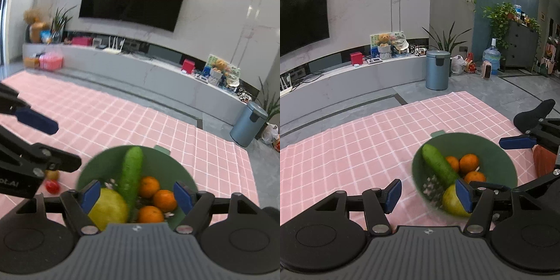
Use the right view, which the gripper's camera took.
Does the camera see point <360, 177> at a greater distance than point <507, 165>? Reply YES or NO.
Answer: YES
Point <360, 177> from point <338, 160>, distance? I need it in m.
Answer: 0.091 m
What is the distance between the camera and point <336, 132>? I need it in m.
Answer: 0.478 m
Is point <460, 126> nearer to the camera than point <407, 47>, or the other way round?
Answer: point <460, 126>
